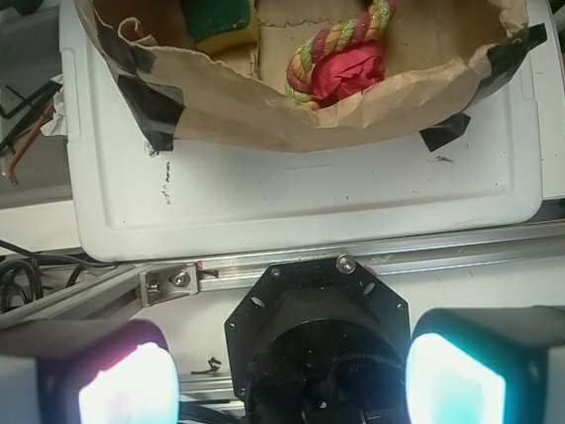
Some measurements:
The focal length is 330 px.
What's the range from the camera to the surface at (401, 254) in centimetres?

28.4 centimeters

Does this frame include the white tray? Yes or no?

yes

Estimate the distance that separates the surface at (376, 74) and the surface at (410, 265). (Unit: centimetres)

15.9 centimeters

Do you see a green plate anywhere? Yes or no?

no

